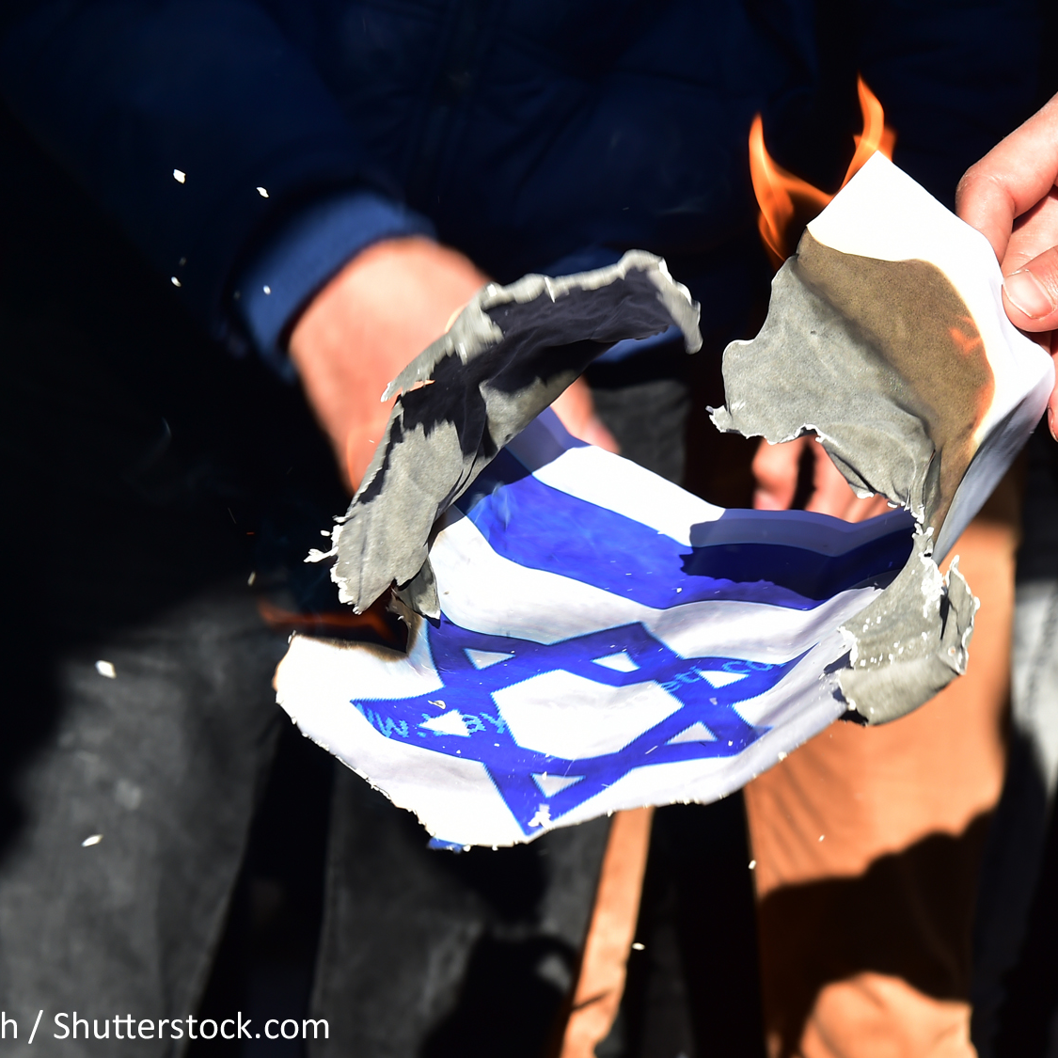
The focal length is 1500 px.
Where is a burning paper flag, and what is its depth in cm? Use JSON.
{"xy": [654, 571], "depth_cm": 50.5}
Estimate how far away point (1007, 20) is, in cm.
67.4
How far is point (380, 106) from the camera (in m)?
0.546
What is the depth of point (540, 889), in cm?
70.8
